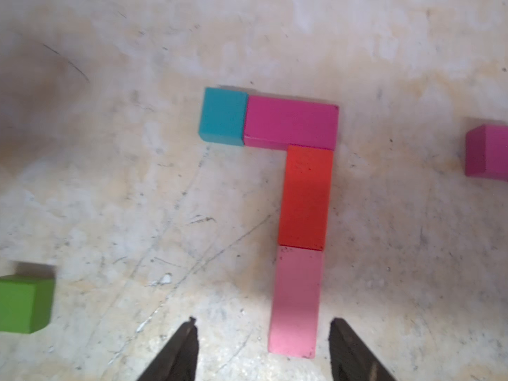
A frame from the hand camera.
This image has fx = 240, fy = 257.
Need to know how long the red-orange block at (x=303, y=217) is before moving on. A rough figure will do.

6 cm.

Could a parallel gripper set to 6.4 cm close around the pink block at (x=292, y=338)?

Yes.

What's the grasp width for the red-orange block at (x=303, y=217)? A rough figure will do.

3 cm.

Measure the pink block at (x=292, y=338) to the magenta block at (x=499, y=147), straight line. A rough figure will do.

17 cm.

